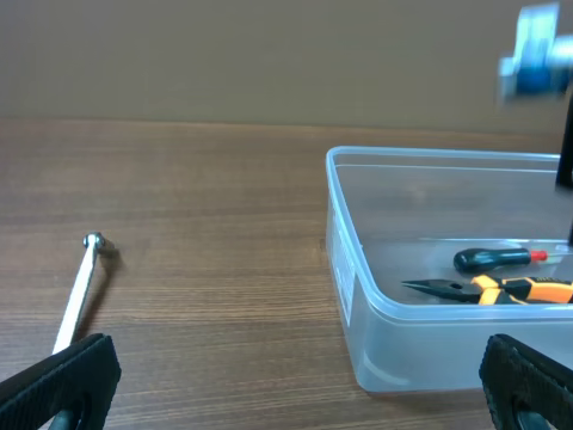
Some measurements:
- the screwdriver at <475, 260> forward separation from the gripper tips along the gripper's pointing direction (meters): 0.230
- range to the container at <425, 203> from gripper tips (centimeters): 30.1
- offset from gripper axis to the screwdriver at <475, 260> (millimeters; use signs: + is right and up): [159, -121]
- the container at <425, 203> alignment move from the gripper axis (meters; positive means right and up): [0.117, -0.080]
